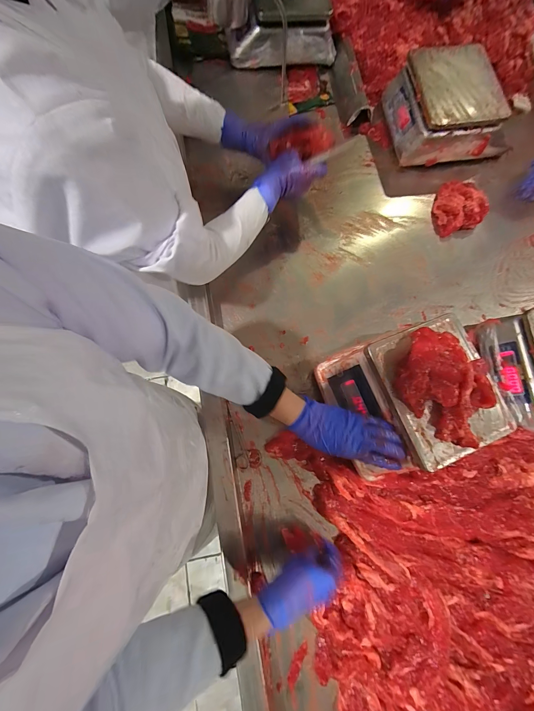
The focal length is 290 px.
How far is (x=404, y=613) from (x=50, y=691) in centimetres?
53.2

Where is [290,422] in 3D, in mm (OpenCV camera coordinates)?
(36, 103, 441)

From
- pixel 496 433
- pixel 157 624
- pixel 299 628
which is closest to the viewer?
pixel 157 624

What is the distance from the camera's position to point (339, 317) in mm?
627

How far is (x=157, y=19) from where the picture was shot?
63.3cm

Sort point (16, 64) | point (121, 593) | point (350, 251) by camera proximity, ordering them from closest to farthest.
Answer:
point (121, 593) < point (16, 64) < point (350, 251)

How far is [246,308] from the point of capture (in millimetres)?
618

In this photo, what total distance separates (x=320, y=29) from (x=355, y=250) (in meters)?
0.581

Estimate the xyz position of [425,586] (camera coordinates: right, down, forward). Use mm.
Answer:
(266, 388, 479)

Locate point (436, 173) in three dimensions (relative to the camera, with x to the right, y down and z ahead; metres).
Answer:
(0.430, -0.463, 0.727)

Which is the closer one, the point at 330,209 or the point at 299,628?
the point at 299,628

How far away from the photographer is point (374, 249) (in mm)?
671

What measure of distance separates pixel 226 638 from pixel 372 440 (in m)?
0.316

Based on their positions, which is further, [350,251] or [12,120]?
[350,251]

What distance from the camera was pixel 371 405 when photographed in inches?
18.60

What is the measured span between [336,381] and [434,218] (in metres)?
0.500

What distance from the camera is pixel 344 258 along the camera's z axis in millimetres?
663

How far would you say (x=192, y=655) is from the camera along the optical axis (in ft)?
1.066

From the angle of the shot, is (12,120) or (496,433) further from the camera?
(496,433)

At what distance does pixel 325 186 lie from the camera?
0.693 m

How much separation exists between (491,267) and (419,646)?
75.8 cm

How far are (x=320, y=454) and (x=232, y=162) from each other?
661 mm

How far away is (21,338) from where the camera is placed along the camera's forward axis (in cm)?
16.9
